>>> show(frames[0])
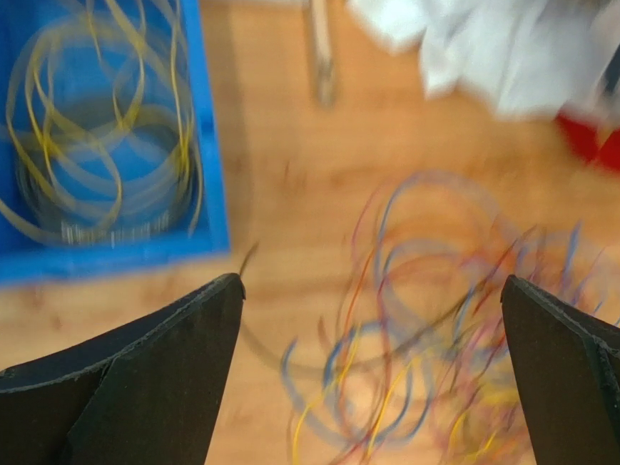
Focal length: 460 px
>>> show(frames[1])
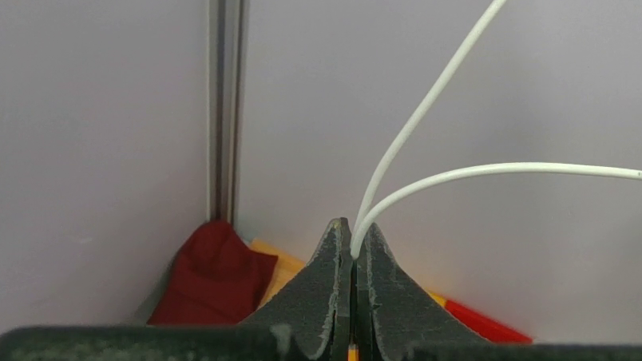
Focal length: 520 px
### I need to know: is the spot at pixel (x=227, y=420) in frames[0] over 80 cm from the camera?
no

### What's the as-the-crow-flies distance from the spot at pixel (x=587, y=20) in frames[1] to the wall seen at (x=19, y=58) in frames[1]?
42.7 cm

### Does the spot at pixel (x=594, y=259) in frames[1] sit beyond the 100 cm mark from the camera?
no

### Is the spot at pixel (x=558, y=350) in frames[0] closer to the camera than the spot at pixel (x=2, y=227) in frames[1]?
yes

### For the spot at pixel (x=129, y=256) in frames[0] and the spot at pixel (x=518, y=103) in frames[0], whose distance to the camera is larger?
the spot at pixel (x=518, y=103) in frames[0]

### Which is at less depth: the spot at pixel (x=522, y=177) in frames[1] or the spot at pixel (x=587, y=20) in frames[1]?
the spot at pixel (x=587, y=20) in frames[1]

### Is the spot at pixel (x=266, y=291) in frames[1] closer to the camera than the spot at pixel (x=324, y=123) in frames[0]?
no

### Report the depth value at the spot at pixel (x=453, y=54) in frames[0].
41.9 cm

